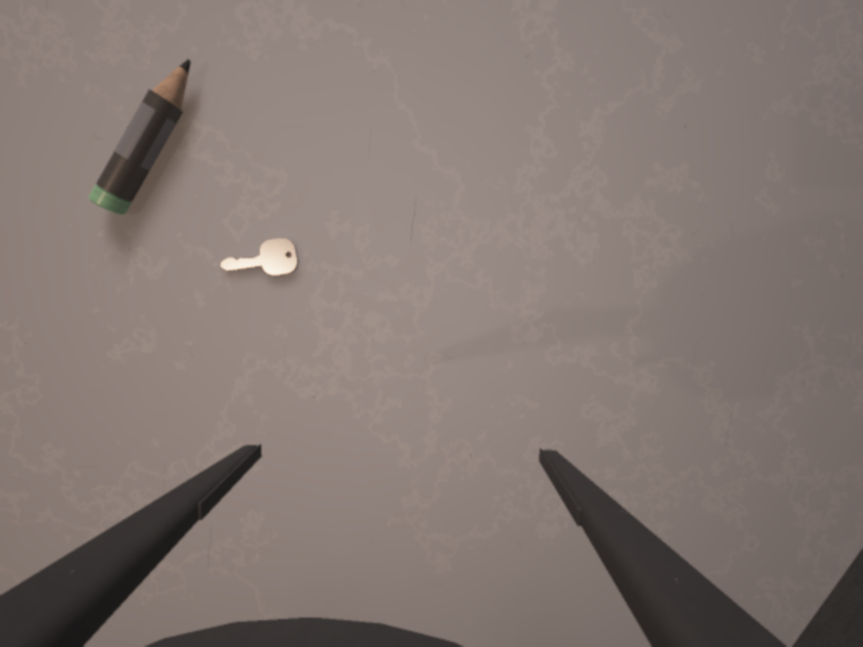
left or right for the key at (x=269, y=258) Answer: For the key at (x=269, y=258), it's left.
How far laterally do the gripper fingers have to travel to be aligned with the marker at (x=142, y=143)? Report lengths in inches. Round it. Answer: Best guess: 6 in to the left.
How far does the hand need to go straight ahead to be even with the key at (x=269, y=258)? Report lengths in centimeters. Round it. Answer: 9 cm forward.
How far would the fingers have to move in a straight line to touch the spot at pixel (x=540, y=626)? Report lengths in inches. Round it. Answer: The gap is 8 in.
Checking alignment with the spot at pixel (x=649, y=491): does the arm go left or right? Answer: For the spot at pixel (x=649, y=491), it's right.
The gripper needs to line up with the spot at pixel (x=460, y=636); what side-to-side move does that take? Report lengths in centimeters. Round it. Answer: 3 cm to the right to line up with the spot at pixel (x=460, y=636).
